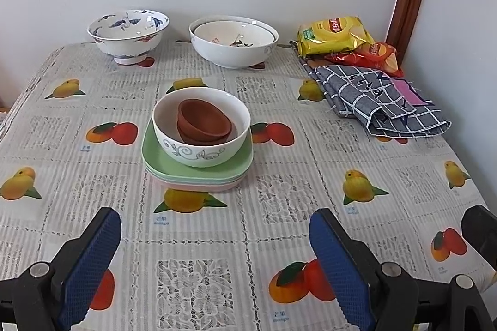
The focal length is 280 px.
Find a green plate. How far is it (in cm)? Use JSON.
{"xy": [156, 160], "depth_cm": 34.4}
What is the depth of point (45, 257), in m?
0.26
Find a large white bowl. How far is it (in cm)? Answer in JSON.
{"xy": [218, 28], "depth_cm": 65.6}
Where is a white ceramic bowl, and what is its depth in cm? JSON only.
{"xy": [192, 156], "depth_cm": 32.1}
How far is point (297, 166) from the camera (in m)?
0.40
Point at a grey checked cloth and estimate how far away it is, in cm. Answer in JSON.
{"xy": [364, 95], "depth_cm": 44.8}
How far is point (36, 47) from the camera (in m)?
0.66
